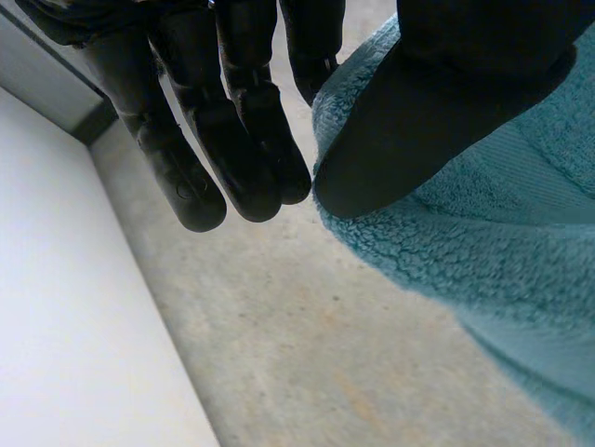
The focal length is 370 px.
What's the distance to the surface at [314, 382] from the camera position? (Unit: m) 0.565
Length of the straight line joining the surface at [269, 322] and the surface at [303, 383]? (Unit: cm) 12.2
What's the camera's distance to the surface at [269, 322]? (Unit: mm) 645
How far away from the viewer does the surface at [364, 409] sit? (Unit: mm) 518
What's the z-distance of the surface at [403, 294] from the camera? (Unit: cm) 56.5
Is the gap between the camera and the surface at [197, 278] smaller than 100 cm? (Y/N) Y
